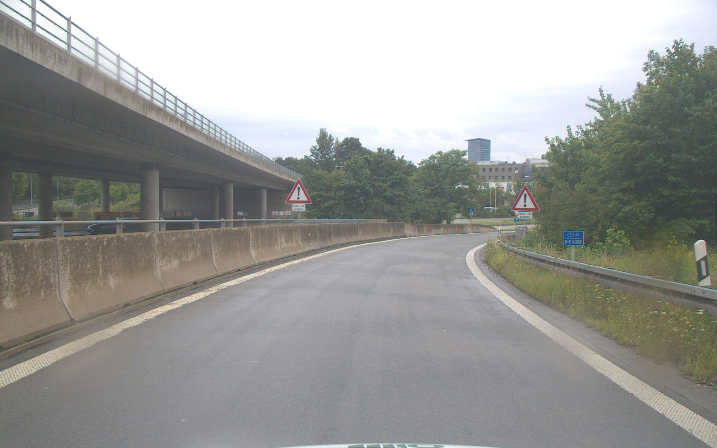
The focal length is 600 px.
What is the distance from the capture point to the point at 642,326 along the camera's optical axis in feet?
25.9

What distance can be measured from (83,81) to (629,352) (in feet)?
56.2

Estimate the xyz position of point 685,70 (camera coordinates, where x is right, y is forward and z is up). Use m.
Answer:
(11.37, 21.35, 5.07)

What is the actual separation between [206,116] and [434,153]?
130 feet

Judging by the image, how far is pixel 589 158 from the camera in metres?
25.4

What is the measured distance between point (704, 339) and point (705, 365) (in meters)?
0.74

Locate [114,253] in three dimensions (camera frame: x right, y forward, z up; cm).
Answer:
(-364, 879, -46)

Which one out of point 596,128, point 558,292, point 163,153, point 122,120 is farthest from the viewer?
point 163,153

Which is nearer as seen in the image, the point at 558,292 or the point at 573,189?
the point at 558,292

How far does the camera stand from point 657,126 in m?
21.1

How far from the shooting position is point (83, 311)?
7577 millimetres

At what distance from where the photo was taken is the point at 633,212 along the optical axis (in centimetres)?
2132

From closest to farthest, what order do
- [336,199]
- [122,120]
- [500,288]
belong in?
[500,288] < [122,120] < [336,199]

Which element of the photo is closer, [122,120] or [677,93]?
[677,93]

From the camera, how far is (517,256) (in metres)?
18.3

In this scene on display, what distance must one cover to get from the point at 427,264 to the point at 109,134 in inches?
634

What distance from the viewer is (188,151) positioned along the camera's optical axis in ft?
142

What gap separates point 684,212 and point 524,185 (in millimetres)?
6006

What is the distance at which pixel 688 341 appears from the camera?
7102 millimetres

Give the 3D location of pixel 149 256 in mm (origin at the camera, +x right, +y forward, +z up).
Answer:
(-3566, 10008, -574)

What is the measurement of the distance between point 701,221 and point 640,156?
338 cm

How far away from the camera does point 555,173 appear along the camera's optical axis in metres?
26.5
